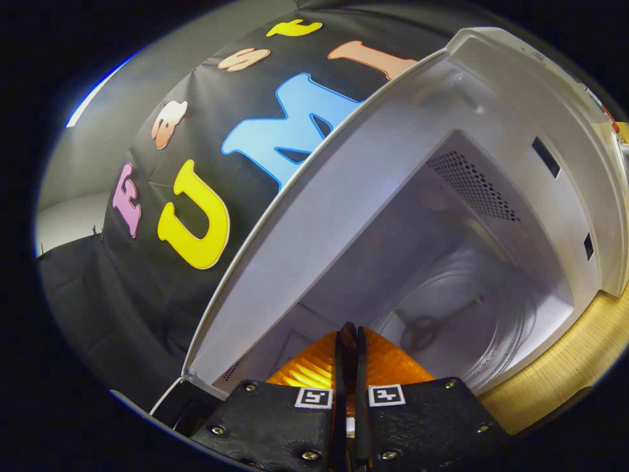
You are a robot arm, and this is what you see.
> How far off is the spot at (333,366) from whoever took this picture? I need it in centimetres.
8.6
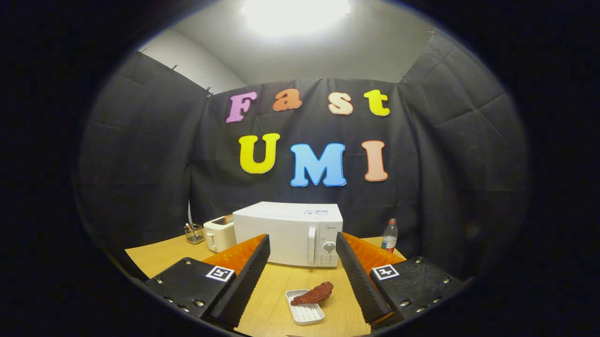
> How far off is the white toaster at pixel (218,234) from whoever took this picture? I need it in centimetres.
52.0
